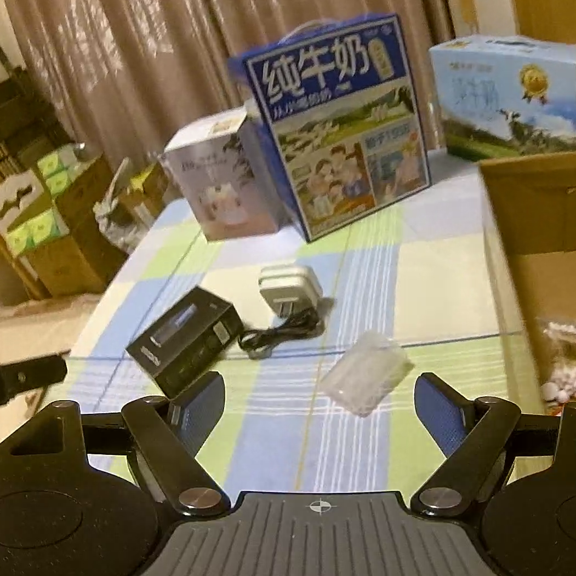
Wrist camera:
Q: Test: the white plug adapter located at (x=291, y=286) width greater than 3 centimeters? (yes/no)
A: Yes
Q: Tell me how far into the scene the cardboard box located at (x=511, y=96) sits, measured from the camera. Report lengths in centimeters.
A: 50.5 centimeters
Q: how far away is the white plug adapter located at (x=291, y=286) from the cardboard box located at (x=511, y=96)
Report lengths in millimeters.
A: 415 millimeters
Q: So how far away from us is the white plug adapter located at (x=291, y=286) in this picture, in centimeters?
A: 44.9 centimeters
